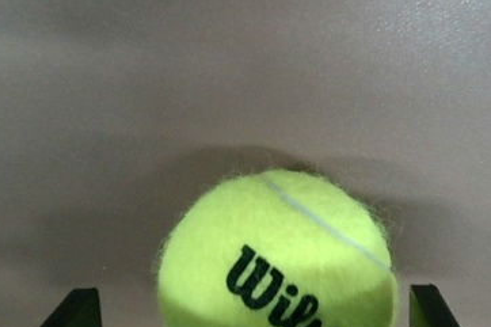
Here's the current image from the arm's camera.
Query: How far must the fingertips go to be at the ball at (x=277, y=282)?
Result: The distance separating the ball at (x=277, y=282) from the fingertips is 4.0 cm.
